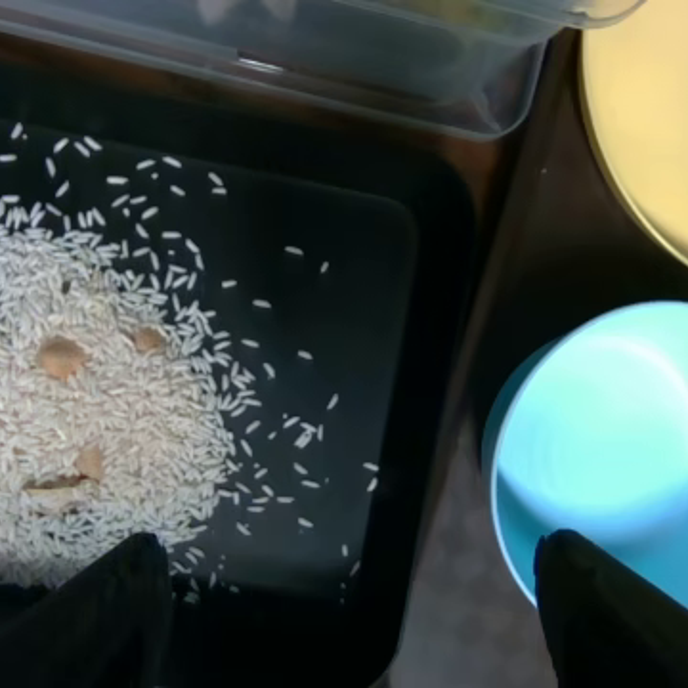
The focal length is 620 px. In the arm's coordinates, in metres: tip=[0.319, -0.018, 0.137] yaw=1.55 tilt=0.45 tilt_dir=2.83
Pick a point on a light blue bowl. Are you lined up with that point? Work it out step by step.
Light blue bowl: at (656, 442)
Where the gripper would land: (295, 421)
Error right in the picture ~ 0.148 m
Error up in the picture ~ -0.009 m
Picture right, in the arm's axes = (cos(yaw), sin(yaw)) = (cos(1.55), sin(1.55)) = (0.021, 1.000)
Picture up, in the arm's axes = (-sin(yaw), cos(yaw)) = (-1.000, 0.021)
Move = error right * picture right + error up * picture up = 0.148 * (0.021, 1.000) + (-0.009) * (-1.000, 0.021) = (0.012, 0.148) m
Goal = tip + move = (0.319, -0.018) + (0.012, 0.148) = (0.331, 0.130) m
Distance to move = sqrt(0.012**2 + 0.148**2) = 0.148 m
Lined up (within 0.02 m)? 0.148 >= 0.02, so no
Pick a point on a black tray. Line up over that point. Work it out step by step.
Black tray: at (364, 201)
Where the gripper would land: (295, 421)
Error right in the picture ~ 0.026 m
Error up in the picture ~ 0.086 m
Picture right, in the arm's axes = (cos(yaw), sin(yaw)) = (cos(1.55), sin(1.55)) = (0.021, 1.000)
Picture up, in the arm's axes = (-sin(yaw), cos(yaw)) = (-1.000, 0.021)
Move = error right * picture right + error up * picture up = 0.026 * (0.021, 1.000) + 0.086 * (-1.000, 0.021) = (-0.085, 0.028) m
Goal = tip + move = (0.319, -0.018) + (-0.085, 0.028) = (0.234, 0.010) m
Distance to move = sqrt((-0.085)**2 + 0.028**2) = 0.089 m
Lined up before the move (within 0.02 m)? 0.089 >= 0.02, so no
